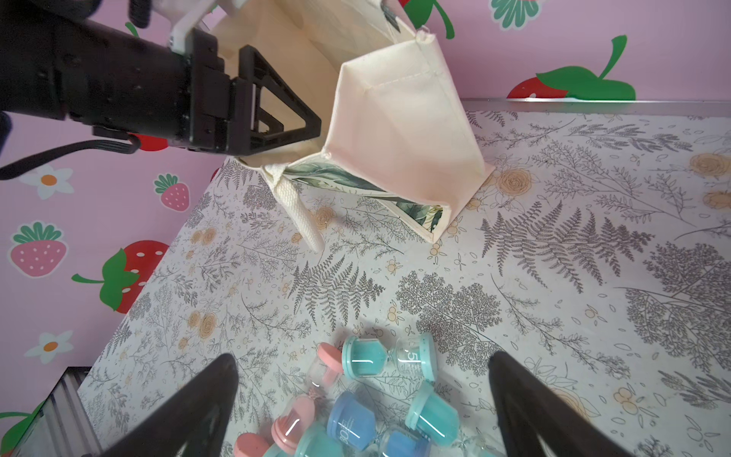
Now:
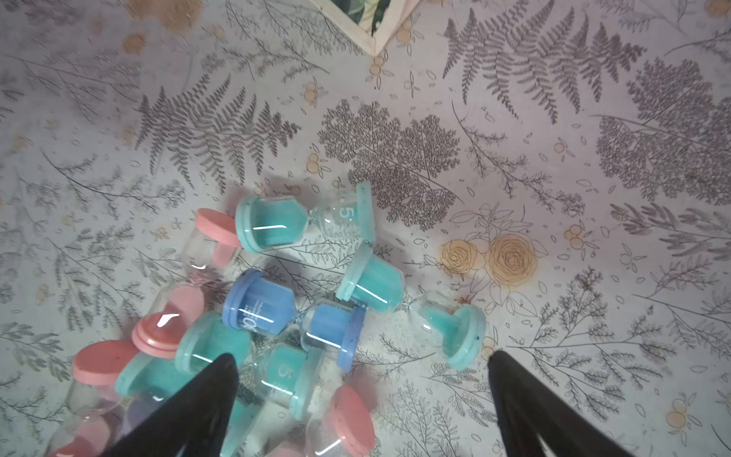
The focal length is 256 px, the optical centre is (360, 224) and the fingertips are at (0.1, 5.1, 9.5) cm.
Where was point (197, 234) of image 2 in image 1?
[317, 360]
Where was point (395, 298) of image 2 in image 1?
[451, 434]
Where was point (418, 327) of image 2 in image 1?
out of view
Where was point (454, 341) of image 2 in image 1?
out of view
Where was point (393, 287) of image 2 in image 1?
[449, 423]
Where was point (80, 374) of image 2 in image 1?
[238, 453]
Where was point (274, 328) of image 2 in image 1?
[360, 444]
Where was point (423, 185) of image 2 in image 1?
[474, 336]
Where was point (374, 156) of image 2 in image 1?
[434, 311]
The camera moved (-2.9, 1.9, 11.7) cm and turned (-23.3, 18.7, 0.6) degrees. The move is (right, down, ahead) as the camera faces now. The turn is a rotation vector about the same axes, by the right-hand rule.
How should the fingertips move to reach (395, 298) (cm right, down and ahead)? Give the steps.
Match in image 1: (451, 434)
Lens distortion: small
Without the rotation = (451, 434) rotated by (23.3, -18.7, -0.6) degrees = (356, 291)
Disparity in x = 356 - 395 = -39 px
Pixels from centre = 356 - 360 = -4 px
Depth = (focal length * move right - pixels from centre * move ahead) / disparity = (256 * (-2.9) - (-4) * 11.7) / (-39) = (-742.4 - (-46.8)) / (-39) = -695.6 / (-39) = 17.8 cm
Right of the camera: about 2.4 cm
Down from the camera: about 4.8 cm
From the fingertips = (right, down, depth) - fingertips = (2.4, 4.8, 17.8) - (0.1, 5.1, 9.5) = (2.3, -0.3, 8.3) cm
Would the fingertips close on that exact spot? no
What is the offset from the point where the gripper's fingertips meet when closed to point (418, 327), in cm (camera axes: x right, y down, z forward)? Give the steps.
Match in image 1: out of view, so can't triangulate
Depth: about 20.0 cm
Right of the camera: about 4.5 cm
Down from the camera: about 7.5 cm
From the fingertips = (right, down, depth) - fingertips = (4.5, 7.5, 20.0) - (0.1, 5.1, 9.5) = (4.4, 2.4, 10.5) cm
Would the fingertips close on that exact spot? no
